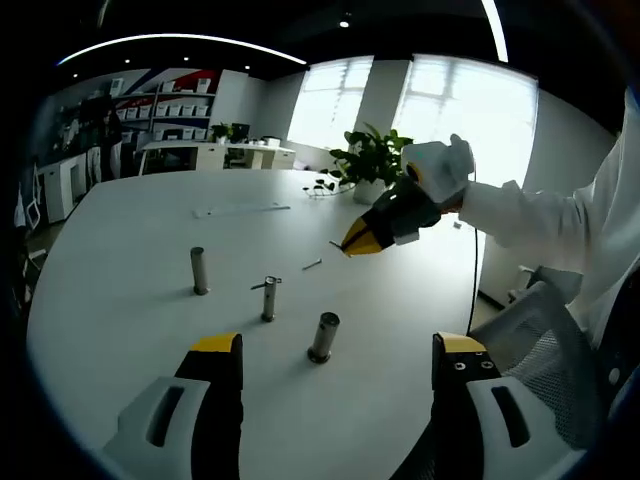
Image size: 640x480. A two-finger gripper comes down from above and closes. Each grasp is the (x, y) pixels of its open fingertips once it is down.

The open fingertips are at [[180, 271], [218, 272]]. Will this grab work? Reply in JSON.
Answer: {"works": true}

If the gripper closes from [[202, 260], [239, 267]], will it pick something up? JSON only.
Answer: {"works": false, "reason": "slips"}

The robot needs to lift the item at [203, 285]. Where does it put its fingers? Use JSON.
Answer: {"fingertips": [[185, 272], [213, 269]]}

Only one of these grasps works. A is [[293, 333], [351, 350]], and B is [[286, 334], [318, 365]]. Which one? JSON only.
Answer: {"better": "A", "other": "misses"}

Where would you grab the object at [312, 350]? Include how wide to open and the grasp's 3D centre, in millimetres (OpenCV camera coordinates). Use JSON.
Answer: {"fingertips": [[310, 323], [339, 352]], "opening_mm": 46, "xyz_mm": [-10, 96, 206]}

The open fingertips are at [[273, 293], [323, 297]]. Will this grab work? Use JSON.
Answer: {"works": false, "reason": "finger_hits_object"}

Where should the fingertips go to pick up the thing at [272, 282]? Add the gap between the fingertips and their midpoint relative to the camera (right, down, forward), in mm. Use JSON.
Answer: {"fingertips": [[251, 313], [284, 285]], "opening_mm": 66, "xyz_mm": [-76, 64, 238]}

